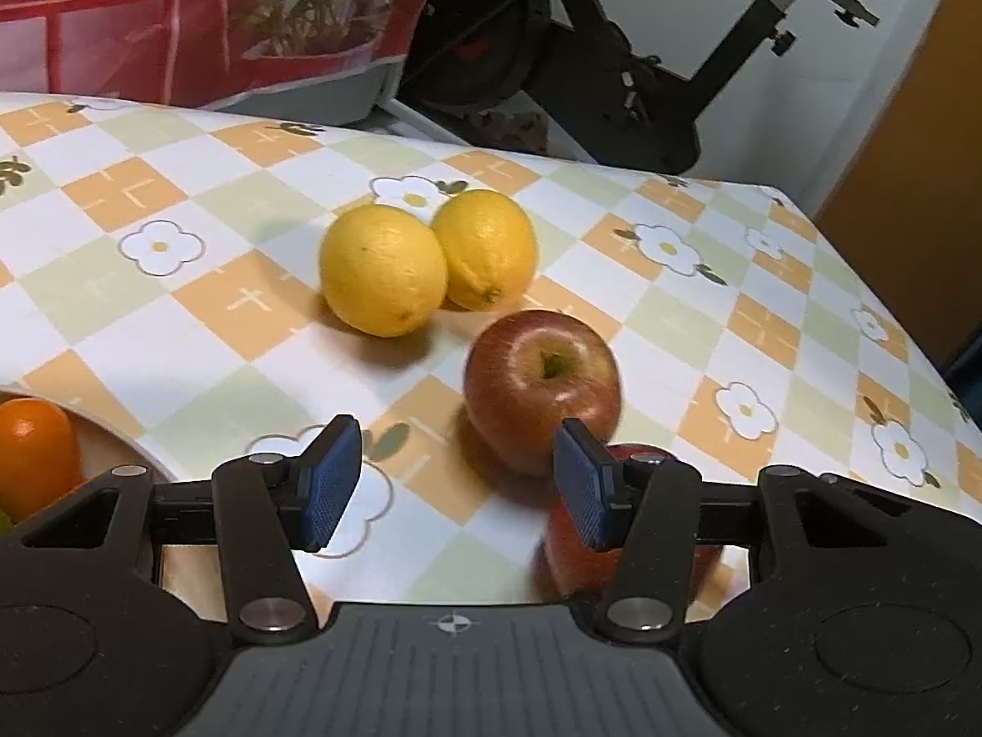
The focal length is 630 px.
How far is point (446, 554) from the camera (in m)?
0.215
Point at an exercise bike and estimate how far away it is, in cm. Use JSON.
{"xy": [488, 37], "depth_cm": 129.9}
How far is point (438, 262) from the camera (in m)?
0.269
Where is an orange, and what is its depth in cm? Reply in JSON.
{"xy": [30, 448], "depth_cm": 15.3}
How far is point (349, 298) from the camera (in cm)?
25.8
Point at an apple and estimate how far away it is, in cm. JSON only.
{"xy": [539, 368], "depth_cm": 22.8}
